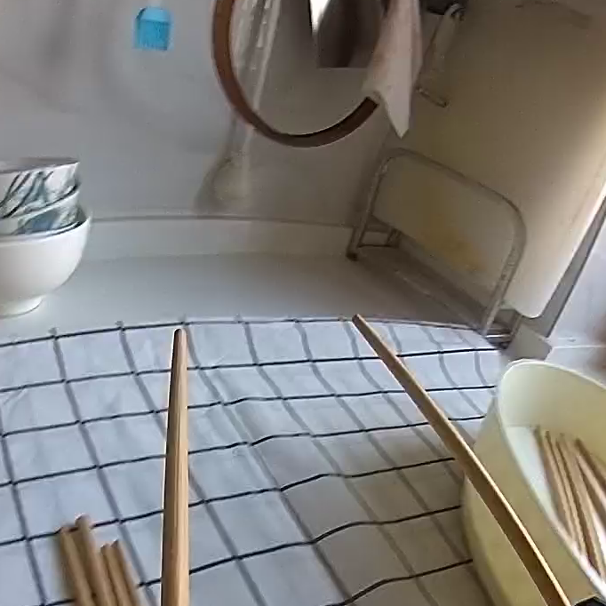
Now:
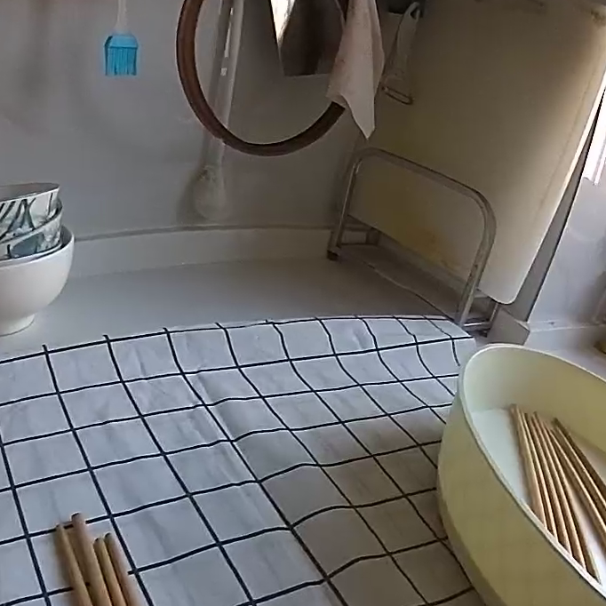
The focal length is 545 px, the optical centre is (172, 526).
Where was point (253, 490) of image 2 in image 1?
[273, 500]
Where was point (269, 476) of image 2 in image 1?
[290, 485]
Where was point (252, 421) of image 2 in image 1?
[272, 424]
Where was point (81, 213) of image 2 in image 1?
[99, 193]
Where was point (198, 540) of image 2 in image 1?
[213, 553]
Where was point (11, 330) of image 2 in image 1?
[17, 311]
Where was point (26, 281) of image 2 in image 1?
[36, 259]
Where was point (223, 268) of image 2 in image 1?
[241, 261]
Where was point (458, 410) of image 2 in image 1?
[494, 428]
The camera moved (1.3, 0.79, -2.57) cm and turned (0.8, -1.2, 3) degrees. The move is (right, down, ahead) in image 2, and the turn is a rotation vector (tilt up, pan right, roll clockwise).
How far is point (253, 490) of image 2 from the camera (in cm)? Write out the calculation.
In image 1: (273, 500)
Lens distortion: small
Corrected for the turn = (273, 500) rotated by (-0.8, 1.2, -3) degrees = (283, 502)
Parallax in x = 283 − 253 = 30 px
Pixels from centre = 283 − 172 = 111 px
Depth = (focal length × move right − pixels from centre × move ahead) ÷ parallax = (545 × 1.3 − 111 × (-2.57)) ÷ 30 = (708.5 − (-285.27)) ÷ 30 = 993.77 ÷ 30 = 33.1 cm
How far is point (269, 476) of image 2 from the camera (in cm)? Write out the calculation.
In image 1: (290, 485)
Lens distortion: small
Corrected for the turn = (290, 485) rotated by (-0.8, 1.2, -3) degrees = (300, 486)
Parallax in x = 300 − 269 = 31 px
Pixels from centre = 300 − 172 = 128 px
Depth = (focal length × move right − pixels from centre × move ahead) ÷ parallax = (545 × 1.3 − 128 × (-2.57)) ÷ 31 = (708.5 − (-328.96)) ÷ 31 = 1037.46 ÷ 31 = 33.5 cm
